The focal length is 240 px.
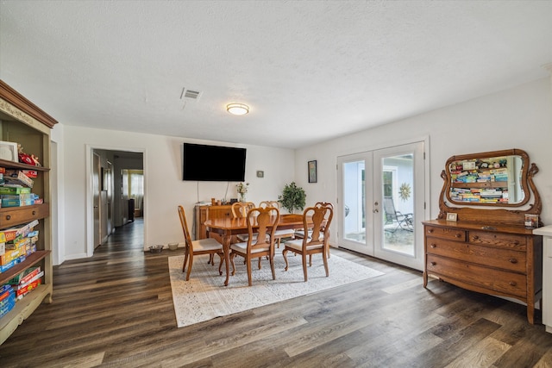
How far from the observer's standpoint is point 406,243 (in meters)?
3.72

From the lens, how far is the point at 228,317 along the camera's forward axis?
7.42ft

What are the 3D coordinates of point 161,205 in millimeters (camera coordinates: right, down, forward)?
(-2345, 443, 4852)

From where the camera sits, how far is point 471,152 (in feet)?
9.62

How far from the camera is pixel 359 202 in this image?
4.56 meters

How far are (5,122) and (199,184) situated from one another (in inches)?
121

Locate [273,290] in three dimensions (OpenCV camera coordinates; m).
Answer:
(-0.03, 1.28, 2.83)

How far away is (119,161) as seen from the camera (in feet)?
26.2

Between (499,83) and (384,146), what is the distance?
1.64 metres

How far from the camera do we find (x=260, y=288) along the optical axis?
2.90 m

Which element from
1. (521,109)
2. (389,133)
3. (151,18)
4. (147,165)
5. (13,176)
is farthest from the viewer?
(147,165)

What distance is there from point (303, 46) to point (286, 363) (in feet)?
7.69

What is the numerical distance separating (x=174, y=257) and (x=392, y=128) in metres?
4.32

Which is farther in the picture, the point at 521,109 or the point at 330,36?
the point at 521,109

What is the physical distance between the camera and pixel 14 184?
226 cm

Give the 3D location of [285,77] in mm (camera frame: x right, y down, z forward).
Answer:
(98, -1060, 2344)

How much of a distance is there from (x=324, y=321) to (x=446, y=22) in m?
2.53

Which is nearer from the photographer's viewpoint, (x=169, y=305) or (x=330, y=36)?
(x=330, y=36)

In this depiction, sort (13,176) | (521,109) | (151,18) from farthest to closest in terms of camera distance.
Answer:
(521,109) > (13,176) > (151,18)

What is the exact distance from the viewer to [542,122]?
7.88ft

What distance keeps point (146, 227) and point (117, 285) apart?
183cm

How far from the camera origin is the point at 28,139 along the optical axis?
2496 millimetres

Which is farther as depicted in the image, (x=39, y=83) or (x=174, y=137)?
(x=174, y=137)
